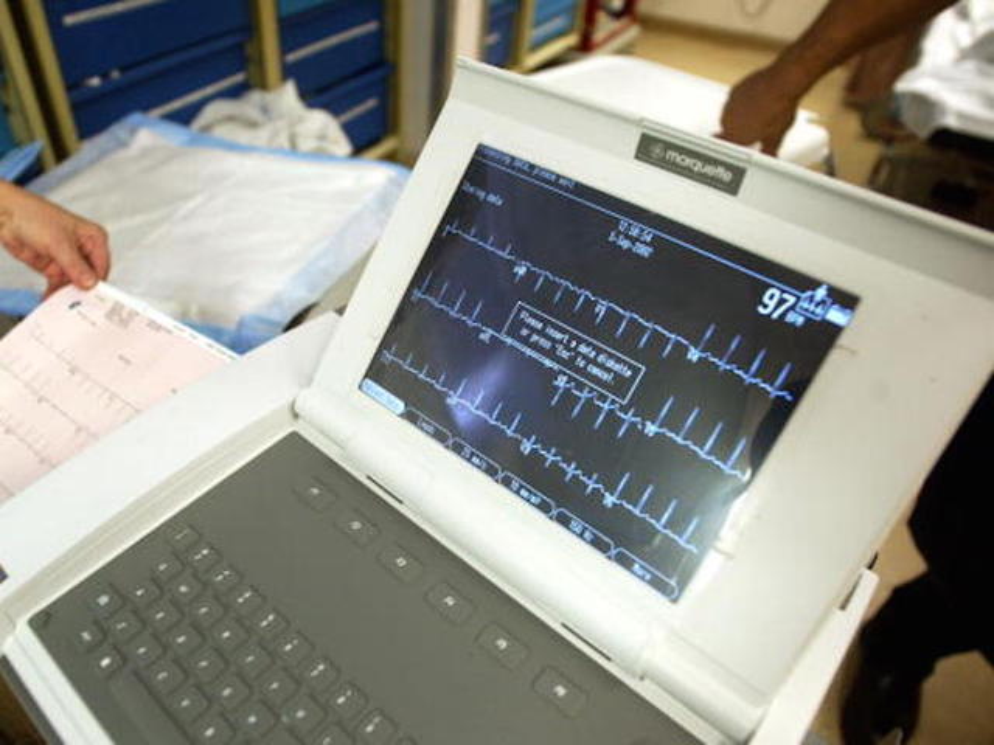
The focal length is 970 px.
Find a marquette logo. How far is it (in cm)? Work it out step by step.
Pixel: (691, 163)
Edge pixels: (639, 145), (741, 182)
Size in pixels = √((741 − 639)² + (182 − 145)²) = 109 px
True size ≈ 5.5 cm
Distance from the camera = focal length × true size / size in pixels = 970 × 5.5 / 109 = 48.9 cm
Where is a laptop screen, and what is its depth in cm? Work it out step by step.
Pixel: (600, 360)
Edge pixels: (418, 272), (772, 444)
Size in pixels = √((772 − 418)² + (444 − 272)²) = 394 px
True size ≈ 20.5 cm
Distance from the camera = focal length × true size / size in pixels = 970 × 20.5 / 394 = 50.5 cm
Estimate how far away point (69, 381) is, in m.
0.632
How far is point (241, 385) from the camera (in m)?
0.572
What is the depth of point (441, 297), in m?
0.543
